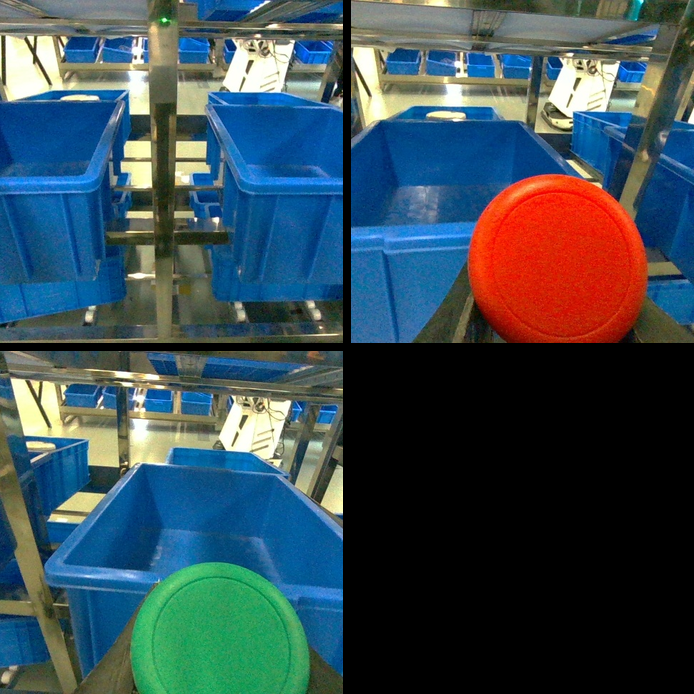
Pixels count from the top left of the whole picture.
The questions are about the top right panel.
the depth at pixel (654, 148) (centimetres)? 38.5 cm
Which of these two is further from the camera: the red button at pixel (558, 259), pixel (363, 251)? Pixel (363, 251)
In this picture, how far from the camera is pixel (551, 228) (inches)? 2.5 in
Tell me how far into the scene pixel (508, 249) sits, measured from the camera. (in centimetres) 6.2 cm
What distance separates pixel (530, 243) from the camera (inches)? 2.4 in
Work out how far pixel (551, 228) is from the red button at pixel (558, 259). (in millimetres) 7 mm
